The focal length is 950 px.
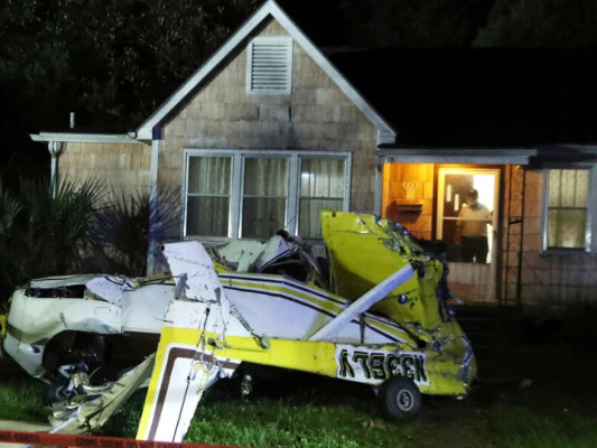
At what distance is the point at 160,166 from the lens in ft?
48.6

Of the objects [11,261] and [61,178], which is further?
[61,178]

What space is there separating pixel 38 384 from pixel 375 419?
3.52 meters

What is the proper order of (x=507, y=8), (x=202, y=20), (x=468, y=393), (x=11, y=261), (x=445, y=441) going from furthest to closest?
1. (x=507, y=8)
2. (x=202, y=20)
3. (x=11, y=261)
4. (x=468, y=393)
5. (x=445, y=441)

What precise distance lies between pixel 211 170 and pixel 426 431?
24.4 ft

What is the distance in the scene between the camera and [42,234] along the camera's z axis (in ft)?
43.1

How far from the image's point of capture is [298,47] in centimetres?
1427

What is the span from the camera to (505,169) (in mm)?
14625

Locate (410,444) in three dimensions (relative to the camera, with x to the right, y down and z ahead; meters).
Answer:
(0.93, 1.84, 7.90)

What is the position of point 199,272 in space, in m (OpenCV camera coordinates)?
(-0.78, 0.39, 7.51)

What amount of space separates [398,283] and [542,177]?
6.47 m

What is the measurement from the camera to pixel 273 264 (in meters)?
9.26

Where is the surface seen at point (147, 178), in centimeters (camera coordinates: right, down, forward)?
(-251, -75, 1566)

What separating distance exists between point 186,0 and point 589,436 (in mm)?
18015

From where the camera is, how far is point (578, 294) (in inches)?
552

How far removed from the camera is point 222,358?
7.58 m

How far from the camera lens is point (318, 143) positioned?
47.2 feet

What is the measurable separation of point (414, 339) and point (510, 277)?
607cm

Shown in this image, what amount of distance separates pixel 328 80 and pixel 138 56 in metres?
11.4

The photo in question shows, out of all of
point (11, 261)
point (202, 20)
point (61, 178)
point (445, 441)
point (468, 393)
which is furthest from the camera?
point (202, 20)

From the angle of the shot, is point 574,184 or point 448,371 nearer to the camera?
point 448,371

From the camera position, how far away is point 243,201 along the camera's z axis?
14671mm

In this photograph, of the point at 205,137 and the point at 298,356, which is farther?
the point at 205,137
